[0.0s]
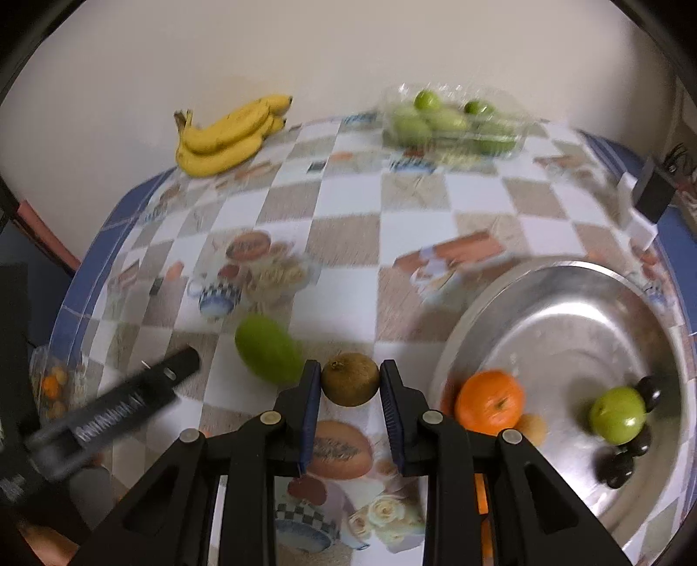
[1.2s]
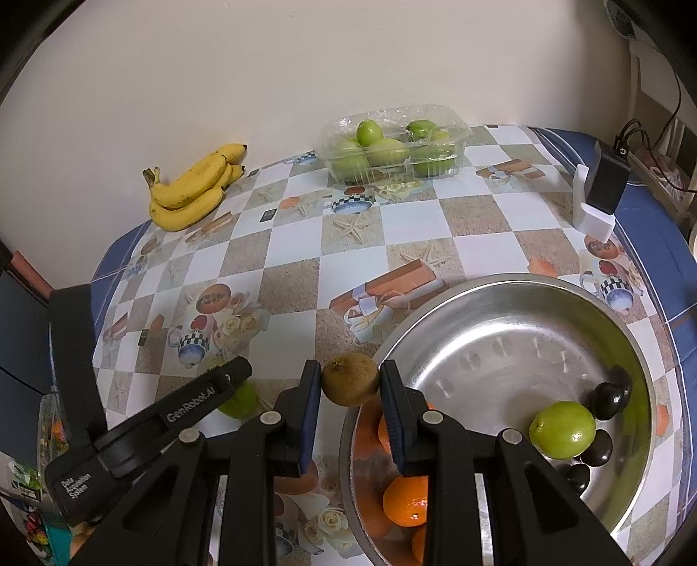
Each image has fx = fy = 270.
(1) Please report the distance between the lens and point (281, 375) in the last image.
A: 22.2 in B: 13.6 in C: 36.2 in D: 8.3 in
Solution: D: 8.3 in
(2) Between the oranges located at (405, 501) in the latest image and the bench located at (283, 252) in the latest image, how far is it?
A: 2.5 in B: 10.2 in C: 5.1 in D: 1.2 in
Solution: B: 10.2 in
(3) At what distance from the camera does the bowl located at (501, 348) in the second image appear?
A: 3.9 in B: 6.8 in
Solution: B: 6.8 in
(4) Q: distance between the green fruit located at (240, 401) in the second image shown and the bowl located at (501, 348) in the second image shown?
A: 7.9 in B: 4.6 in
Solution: A: 7.9 in
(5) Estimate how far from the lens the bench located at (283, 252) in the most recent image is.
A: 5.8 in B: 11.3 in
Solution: B: 11.3 in
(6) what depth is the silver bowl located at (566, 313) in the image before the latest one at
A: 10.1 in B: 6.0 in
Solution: B: 6.0 in
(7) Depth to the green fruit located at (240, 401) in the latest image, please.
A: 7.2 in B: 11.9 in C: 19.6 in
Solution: A: 7.2 in
